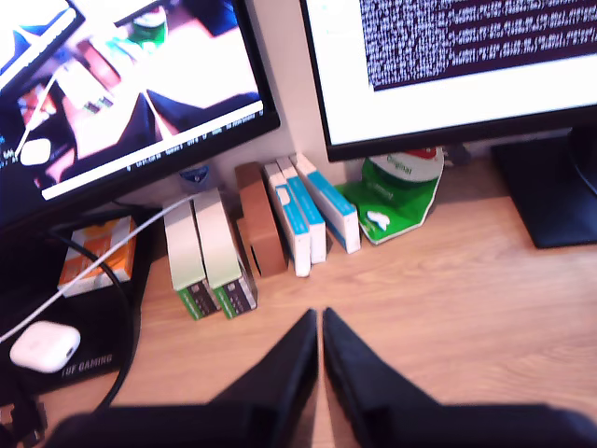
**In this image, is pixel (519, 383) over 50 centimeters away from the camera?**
Nope

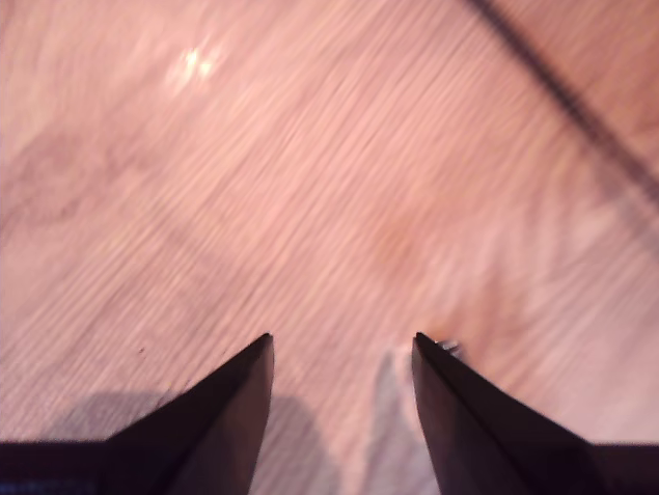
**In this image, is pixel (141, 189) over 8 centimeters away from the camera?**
Yep

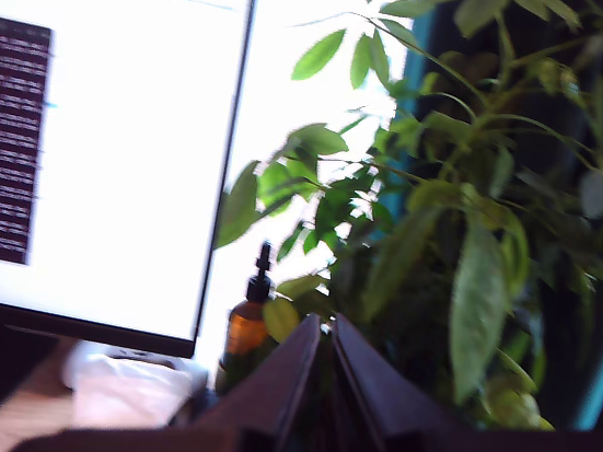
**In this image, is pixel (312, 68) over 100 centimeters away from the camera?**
Nope

